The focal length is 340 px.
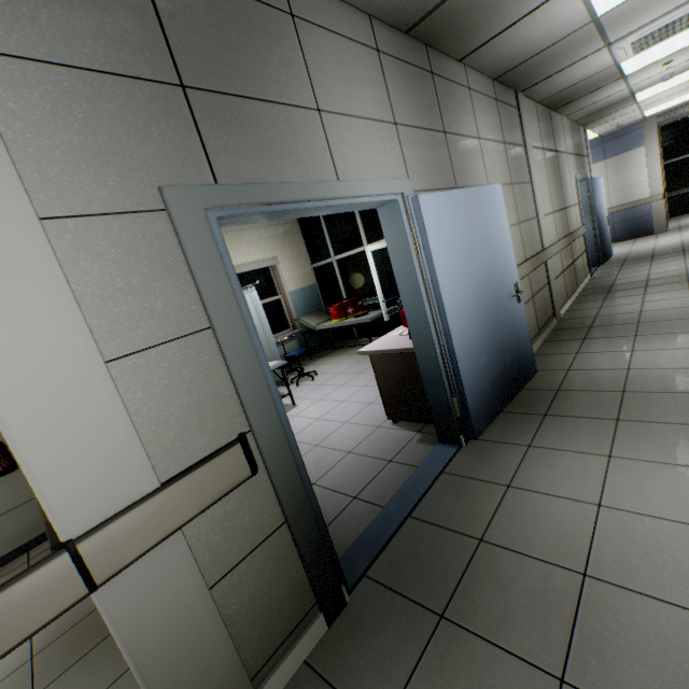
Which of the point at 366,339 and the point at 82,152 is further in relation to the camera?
the point at 366,339

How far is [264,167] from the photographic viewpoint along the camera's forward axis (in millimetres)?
1698

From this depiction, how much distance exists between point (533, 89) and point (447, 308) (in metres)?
4.27

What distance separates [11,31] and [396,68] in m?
2.39

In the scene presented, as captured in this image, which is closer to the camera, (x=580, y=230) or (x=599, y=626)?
(x=599, y=626)

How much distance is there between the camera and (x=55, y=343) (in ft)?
3.52

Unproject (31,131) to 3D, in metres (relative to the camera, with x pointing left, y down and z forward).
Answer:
(0.98, -0.67, 1.08)

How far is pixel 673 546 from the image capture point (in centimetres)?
165

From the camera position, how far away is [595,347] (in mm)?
4047

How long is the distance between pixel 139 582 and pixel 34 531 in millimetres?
5215

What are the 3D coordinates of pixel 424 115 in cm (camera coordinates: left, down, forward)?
(-67, -190, 287)

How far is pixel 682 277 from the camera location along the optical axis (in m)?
5.66

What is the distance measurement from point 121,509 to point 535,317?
490cm

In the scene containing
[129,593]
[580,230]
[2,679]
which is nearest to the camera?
[129,593]

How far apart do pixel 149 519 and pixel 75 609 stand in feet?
8.83

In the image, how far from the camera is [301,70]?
6.30 ft

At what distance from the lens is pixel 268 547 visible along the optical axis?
157cm

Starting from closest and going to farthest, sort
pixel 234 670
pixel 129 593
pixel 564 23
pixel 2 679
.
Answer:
pixel 129 593 < pixel 234 670 < pixel 2 679 < pixel 564 23

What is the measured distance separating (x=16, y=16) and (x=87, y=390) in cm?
119

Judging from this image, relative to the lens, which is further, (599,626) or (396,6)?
(396,6)

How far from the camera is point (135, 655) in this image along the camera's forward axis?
3.82ft

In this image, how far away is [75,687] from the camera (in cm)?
202

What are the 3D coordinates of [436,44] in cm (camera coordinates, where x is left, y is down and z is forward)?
(-80, -259, 298)
